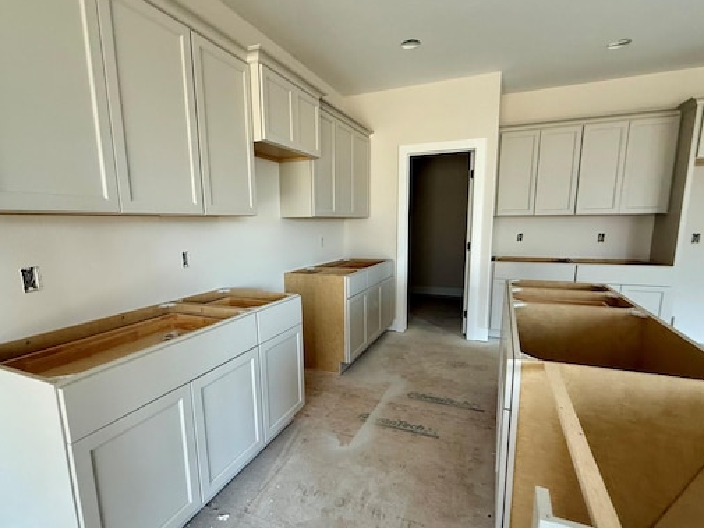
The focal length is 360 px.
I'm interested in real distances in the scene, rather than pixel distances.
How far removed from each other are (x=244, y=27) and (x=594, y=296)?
3077 millimetres

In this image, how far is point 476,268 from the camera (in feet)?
13.3

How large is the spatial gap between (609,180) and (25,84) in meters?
4.61

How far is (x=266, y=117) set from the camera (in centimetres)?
234

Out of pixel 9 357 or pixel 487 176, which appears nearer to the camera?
pixel 9 357

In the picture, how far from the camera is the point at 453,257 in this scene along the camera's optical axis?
6510mm

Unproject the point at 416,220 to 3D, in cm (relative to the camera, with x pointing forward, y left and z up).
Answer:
(671, -117, 77)

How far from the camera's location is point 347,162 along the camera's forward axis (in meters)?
3.74

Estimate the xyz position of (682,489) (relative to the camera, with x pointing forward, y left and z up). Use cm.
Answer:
(110, -102, -70)

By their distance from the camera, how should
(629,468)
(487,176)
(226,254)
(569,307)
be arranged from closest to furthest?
(629,468) < (569,307) < (226,254) < (487,176)

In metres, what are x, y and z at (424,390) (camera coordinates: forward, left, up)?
(2.93, -0.59, -1.05)

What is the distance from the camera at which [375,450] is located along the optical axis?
84.9 inches

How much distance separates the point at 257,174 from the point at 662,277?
391 cm

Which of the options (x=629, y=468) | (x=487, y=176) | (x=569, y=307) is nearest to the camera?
(x=629, y=468)

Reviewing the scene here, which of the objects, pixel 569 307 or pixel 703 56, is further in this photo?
pixel 703 56

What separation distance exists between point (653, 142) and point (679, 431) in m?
3.70

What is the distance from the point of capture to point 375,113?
4319 mm

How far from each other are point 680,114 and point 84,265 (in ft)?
16.5

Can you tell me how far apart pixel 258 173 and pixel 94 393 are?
205 centimetres

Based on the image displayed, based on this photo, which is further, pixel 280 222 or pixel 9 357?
pixel 280 222

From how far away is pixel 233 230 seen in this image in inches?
104

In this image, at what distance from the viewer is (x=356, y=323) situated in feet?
11.0

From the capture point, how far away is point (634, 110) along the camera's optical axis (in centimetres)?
376
